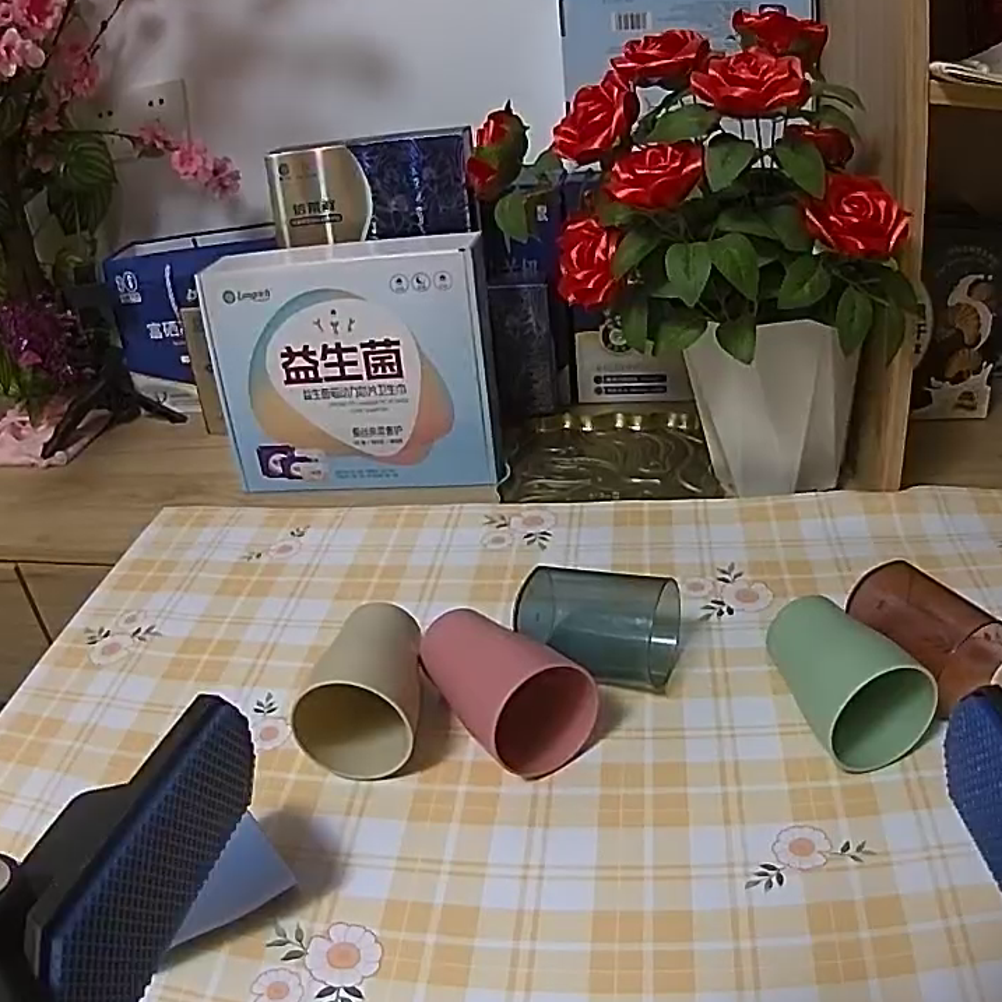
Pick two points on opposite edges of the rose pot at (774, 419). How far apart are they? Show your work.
Real span ~ 13.2 cm
Edges: (701, 413), (850, 404)
Apparent span = sqrt((850 - 701)**2 + (413 - 404)**2) = 149 px
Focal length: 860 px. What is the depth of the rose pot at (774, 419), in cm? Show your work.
Distance from the camera = focal length * real span / apparent span = 860 * 13.2 / 149 = 76.2 cm
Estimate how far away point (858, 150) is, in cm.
72.4
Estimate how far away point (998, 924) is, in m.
0.348
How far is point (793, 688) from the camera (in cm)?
49.7
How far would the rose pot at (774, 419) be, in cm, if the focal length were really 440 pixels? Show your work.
Distance from the camera = focal length * real span / apparent span = 440 * 13.2 / 149 = 39.0 cm
